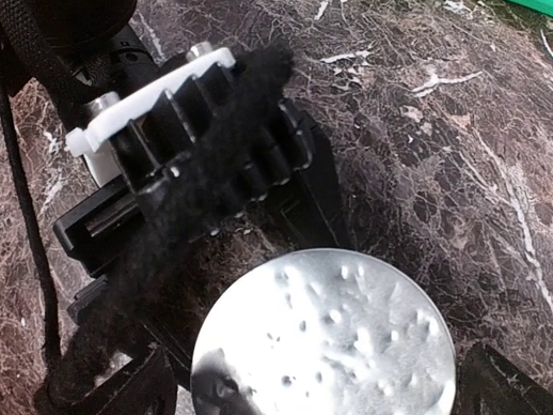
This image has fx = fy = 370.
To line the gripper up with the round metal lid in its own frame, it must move 0.3 cm up.
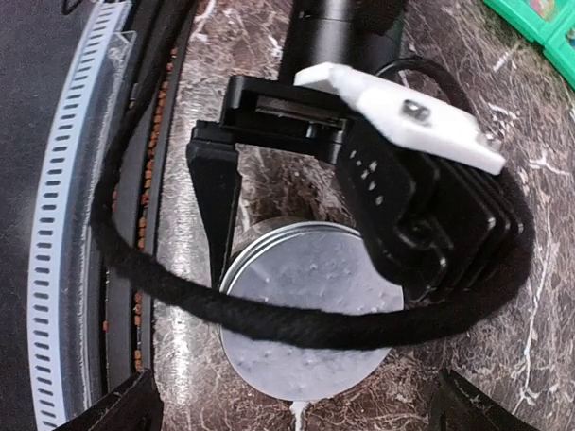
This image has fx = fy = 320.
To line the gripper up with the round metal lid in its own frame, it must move 1.9 cm up.
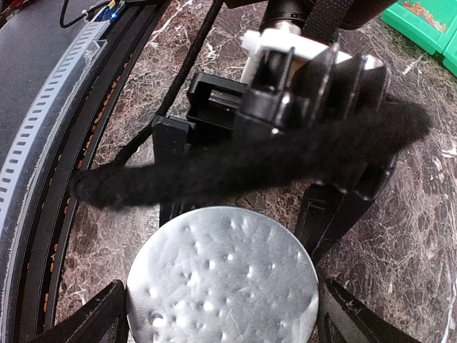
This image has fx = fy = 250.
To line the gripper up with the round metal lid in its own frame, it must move 1.0 cm up.
